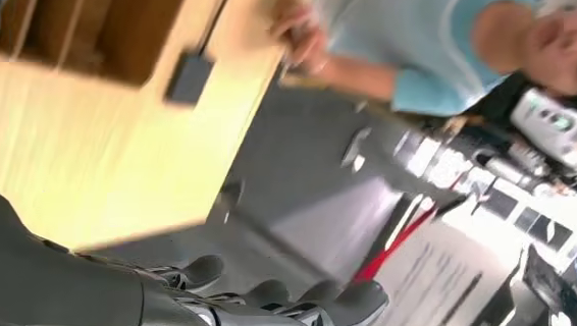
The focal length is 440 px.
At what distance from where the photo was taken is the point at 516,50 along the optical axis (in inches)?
33.37

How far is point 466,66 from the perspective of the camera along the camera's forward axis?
0.917 meters

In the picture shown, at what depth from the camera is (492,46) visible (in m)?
0.880

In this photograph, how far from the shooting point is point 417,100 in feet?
3.026

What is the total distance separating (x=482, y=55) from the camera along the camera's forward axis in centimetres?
90.5

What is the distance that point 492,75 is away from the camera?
0.917 metres

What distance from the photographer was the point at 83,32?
327 mm
